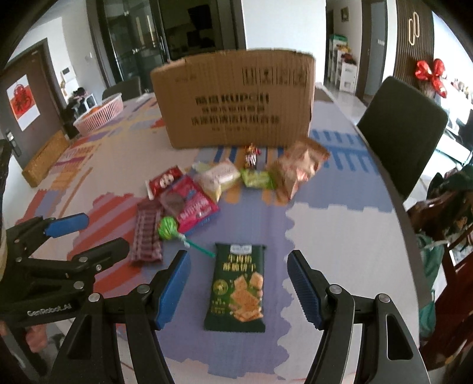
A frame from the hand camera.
Q: Name the smaller of the two real objects: the cardboard box seen at [224, 97] or the dark green cracker packet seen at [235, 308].
A: the dark green cracker packet
Q: Is the red pack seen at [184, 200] narrower than 0.7 inches or not? Return a boolean.
A: false
Q: Does moving the red pack to where the dark green cracker packet is mean moving it farther from the camera or closer to the camera?
A: closer
